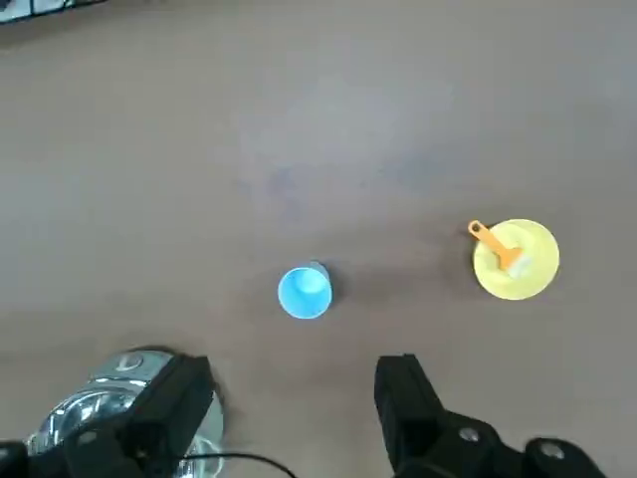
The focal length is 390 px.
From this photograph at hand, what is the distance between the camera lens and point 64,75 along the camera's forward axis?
604mm

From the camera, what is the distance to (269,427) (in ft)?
2.246

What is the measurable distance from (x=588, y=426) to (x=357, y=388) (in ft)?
1.264

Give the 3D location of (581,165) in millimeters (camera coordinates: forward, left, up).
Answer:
(562, -383, 114)

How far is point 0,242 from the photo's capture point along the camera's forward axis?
0.664 metres

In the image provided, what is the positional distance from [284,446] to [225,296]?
296 millimetres

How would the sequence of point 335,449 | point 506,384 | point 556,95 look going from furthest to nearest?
point 335,449
point 506,384
point 556,95

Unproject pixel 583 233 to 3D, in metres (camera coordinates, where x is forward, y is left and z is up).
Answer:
(0.578, -0.397, 0.015)

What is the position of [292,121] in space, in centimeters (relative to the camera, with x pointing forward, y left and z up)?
(58.7, 4.5, 18.5)

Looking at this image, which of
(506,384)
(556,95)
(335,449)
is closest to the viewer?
(556,95)

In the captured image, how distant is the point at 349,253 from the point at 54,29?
57.7 centimetres

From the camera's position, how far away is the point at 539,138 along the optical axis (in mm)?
561

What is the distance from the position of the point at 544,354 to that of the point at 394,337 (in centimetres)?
24.2

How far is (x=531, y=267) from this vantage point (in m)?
0.581

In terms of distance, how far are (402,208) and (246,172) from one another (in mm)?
251

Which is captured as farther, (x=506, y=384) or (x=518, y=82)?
(x=506, y=384)

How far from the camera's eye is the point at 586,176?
564mm

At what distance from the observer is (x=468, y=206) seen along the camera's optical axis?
0.586 metres

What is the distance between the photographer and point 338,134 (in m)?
0.585

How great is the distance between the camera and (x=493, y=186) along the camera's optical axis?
1.896 feet

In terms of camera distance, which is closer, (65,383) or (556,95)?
(556,95)

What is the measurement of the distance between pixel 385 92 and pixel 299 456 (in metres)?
0.635

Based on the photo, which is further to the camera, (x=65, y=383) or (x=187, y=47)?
(x=65, y=383)
